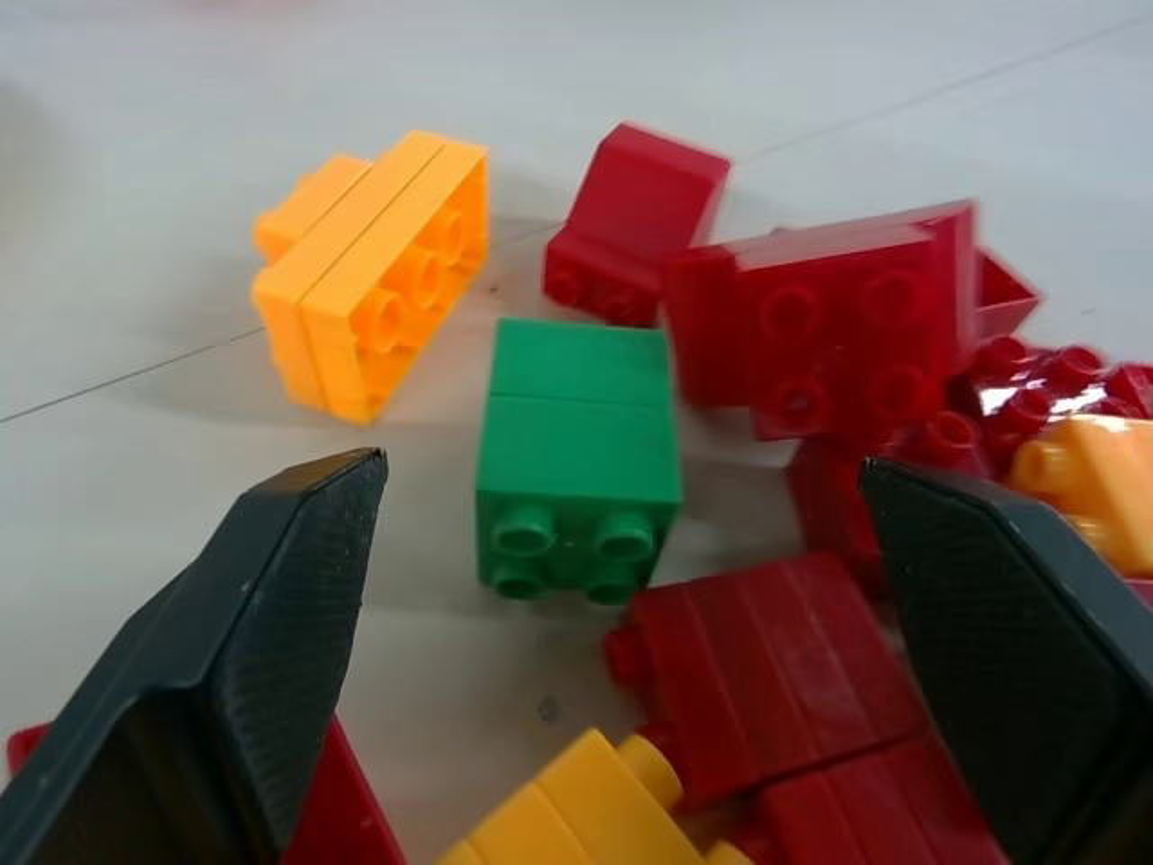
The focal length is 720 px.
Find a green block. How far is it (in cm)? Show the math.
Location: (579, 476)
Endpoints: (481, 455), (680, 472)
Size in the image = √((680 − 481)² + (472 − 455)²) = 200 px
Actual size ≈ 3.1 cm
Depth = focal length × actual size ÷ size in the image = 720 × 3.1 ÷ 200 = 11.2 cm
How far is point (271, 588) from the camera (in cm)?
6.3
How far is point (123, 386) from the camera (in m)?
0.147
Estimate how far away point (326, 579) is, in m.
0.076
